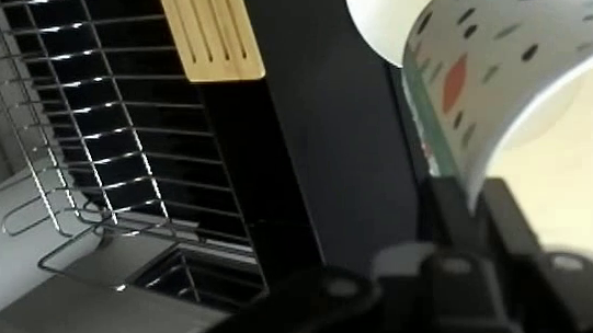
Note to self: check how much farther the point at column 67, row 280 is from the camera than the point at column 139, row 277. 50.9 centimetres
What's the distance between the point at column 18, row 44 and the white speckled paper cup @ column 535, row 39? 70.9 centimetres
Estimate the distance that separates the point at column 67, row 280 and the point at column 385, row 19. 94.1 centimetres
